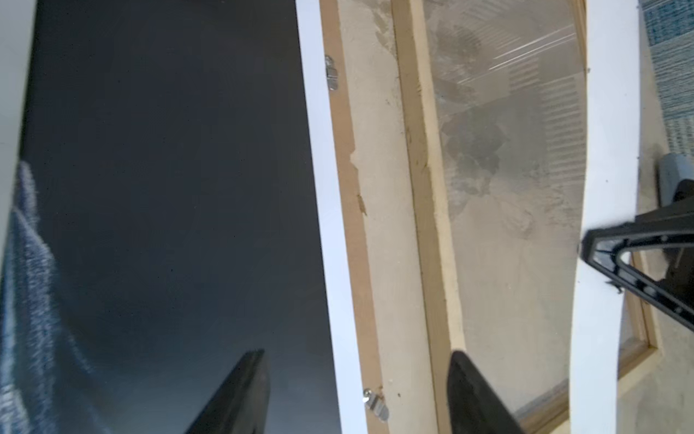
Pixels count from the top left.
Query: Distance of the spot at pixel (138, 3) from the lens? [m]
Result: 0.176 m
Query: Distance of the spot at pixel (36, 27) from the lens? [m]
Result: 0.154 m
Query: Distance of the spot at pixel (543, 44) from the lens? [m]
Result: 0.390 m
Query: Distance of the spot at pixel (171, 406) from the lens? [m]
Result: 0.178 m
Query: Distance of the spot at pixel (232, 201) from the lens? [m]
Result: 0.197 m
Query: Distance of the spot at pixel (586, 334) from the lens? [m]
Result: 0.200 m
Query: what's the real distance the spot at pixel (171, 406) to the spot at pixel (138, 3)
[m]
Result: 0.181 m
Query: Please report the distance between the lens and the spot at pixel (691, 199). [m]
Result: 0.191 m
